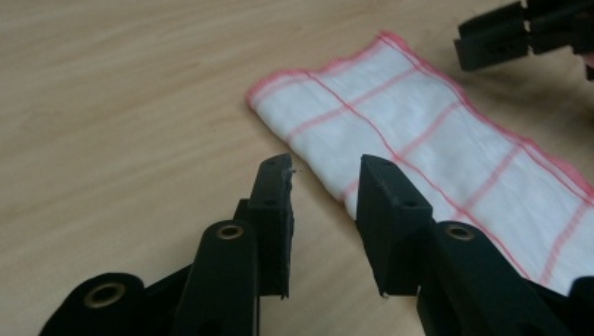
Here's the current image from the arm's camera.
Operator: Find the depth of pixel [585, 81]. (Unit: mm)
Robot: About 268 mm from the camera.
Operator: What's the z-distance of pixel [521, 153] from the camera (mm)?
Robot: Close to 205 mm.
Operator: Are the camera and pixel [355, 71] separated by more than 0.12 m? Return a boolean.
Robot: true
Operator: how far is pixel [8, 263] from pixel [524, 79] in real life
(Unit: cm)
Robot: Close to 35.3 cm.
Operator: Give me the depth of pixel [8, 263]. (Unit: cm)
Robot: 13.4 cm, roughly.
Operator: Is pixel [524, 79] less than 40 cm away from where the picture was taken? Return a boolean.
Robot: true
